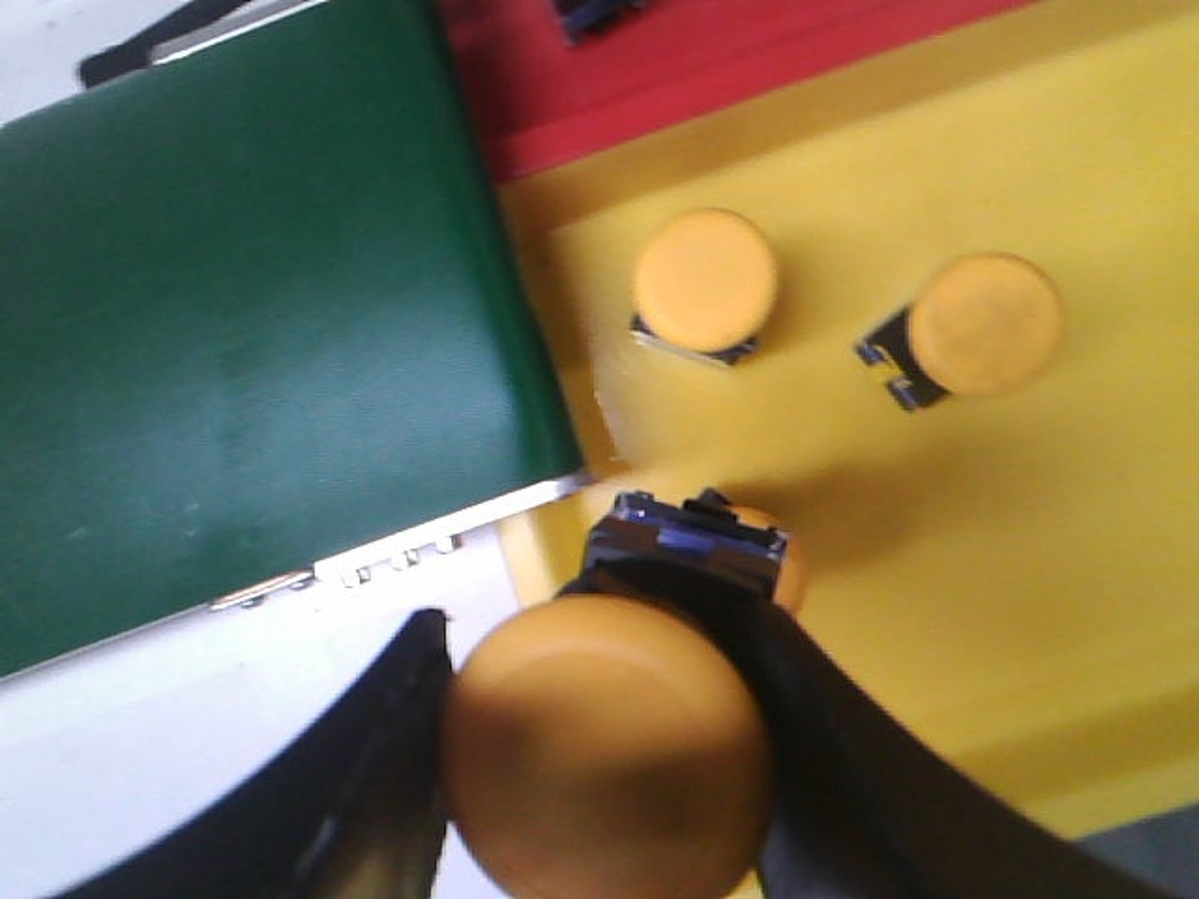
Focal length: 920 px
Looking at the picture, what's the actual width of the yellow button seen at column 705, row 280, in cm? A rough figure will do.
4 cm
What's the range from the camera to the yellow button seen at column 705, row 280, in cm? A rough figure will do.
24 cm
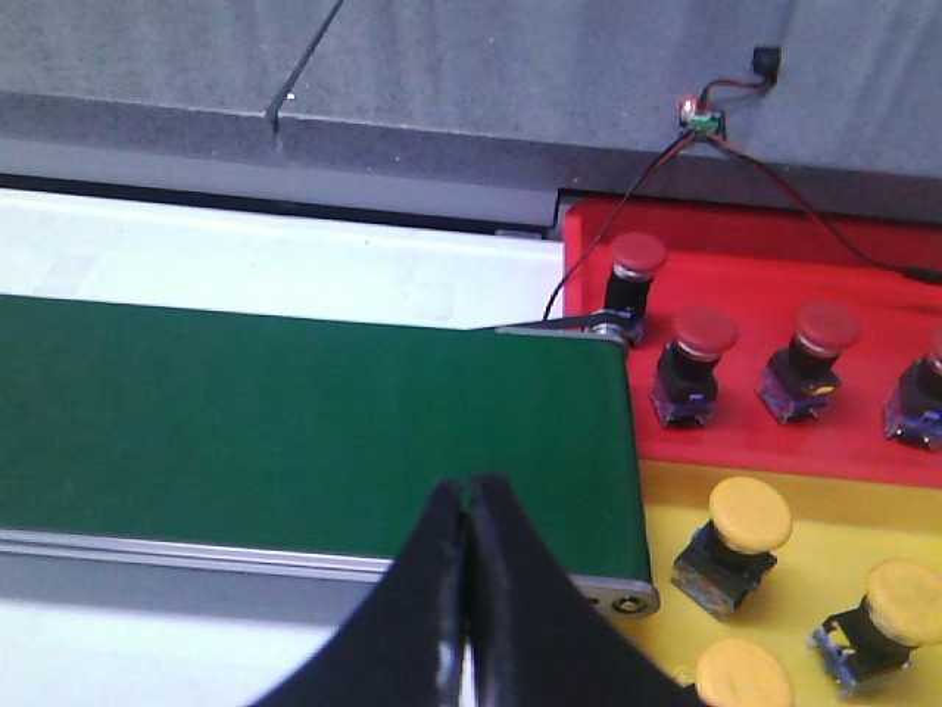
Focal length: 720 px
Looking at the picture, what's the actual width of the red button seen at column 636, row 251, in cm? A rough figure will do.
4 cm
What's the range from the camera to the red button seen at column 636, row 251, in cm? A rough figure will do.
48 cm
